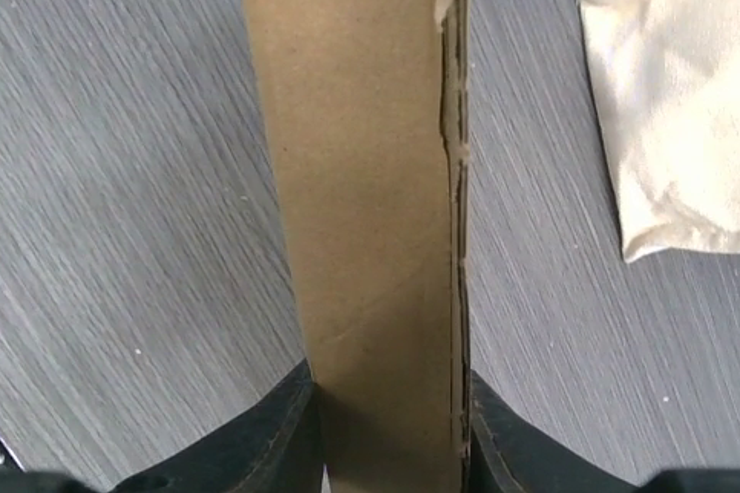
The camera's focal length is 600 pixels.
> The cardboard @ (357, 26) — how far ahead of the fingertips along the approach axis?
11 millimetres
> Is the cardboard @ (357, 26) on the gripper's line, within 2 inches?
no
